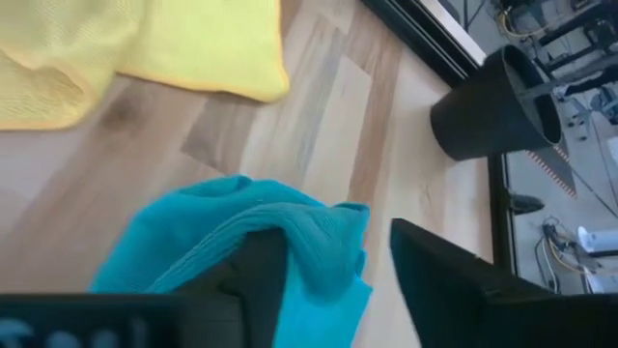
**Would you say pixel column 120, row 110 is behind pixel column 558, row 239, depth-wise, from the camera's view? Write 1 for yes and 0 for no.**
0

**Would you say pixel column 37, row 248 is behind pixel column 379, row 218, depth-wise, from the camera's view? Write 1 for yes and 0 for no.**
0

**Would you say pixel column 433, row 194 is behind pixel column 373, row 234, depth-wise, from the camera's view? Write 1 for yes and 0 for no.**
1

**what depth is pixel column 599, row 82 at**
Estimated at 3414 millimeters.

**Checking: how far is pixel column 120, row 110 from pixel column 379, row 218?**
Just about 210 millimeters.

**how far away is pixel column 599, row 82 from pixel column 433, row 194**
Roughly 4451 millimeters.

